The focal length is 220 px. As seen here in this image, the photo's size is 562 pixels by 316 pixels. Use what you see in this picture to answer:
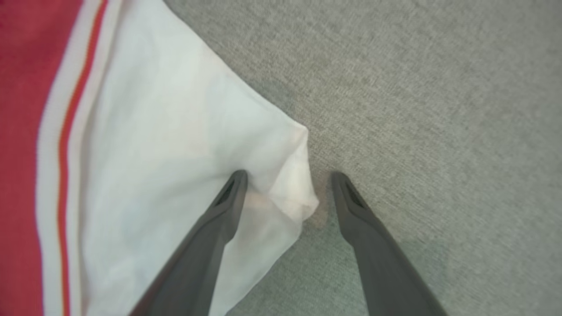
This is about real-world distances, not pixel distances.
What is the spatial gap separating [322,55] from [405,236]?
89mm

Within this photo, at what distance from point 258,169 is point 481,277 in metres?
0.128

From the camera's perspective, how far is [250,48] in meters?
0.079

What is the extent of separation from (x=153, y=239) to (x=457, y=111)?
5.69 inches

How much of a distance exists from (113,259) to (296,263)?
81 mm

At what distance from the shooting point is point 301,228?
0.313 ft

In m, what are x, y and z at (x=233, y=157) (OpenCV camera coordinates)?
(-0.019, 0.000, 0.089)

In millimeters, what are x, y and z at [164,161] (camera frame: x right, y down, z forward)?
(-47, 2, 87)

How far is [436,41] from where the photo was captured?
88 millimetres

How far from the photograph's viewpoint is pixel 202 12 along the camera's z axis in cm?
8.0

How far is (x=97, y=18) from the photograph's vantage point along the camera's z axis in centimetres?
7.6

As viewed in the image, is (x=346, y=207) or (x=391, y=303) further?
(x=346, y=207)

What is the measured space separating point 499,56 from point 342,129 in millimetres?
80

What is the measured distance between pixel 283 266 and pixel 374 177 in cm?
5.8

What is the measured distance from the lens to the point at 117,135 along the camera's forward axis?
0.085m

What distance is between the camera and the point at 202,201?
94 mm

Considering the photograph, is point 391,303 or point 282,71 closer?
point 391,303

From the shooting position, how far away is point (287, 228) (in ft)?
0.301

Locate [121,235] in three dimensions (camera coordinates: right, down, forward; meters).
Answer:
(-0.068, 0.033, 0.090)

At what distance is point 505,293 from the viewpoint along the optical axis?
4.34 inches

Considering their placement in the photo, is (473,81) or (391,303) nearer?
(391,303)
